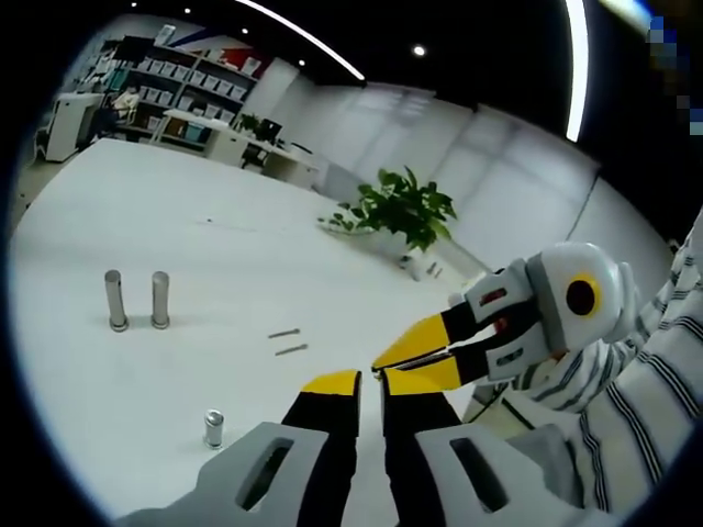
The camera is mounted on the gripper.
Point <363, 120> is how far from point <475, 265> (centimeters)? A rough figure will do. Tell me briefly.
Straight-line distance, point <475, 265> to point <363, 120>: 293 cm.
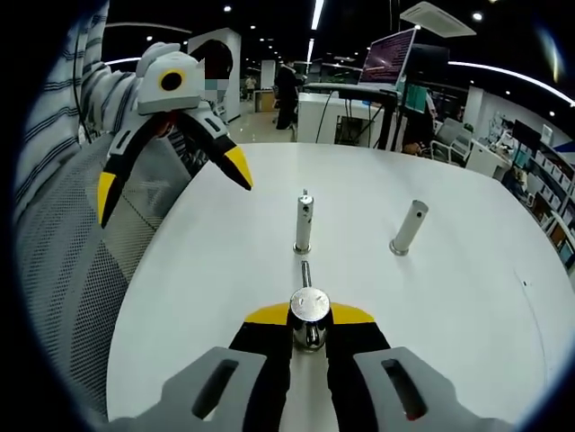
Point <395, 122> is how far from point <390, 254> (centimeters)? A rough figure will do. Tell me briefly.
Straight-line distance, point <390, 254> to point <395, 122>: 189 cm.
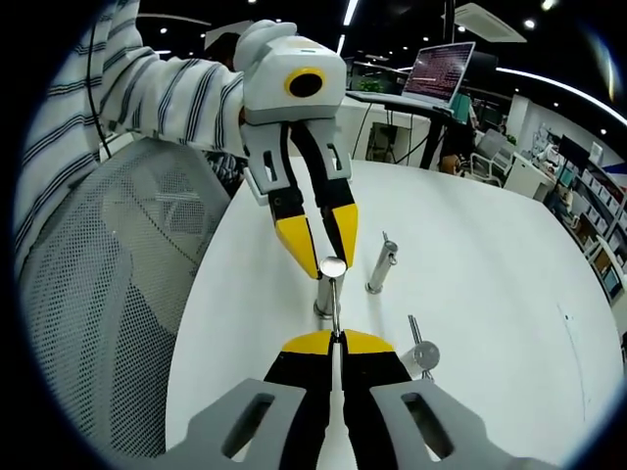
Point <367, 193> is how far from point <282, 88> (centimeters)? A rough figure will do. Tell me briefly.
Straight-line distance, point <282, 88> to point <367, 193>: 27 cm.
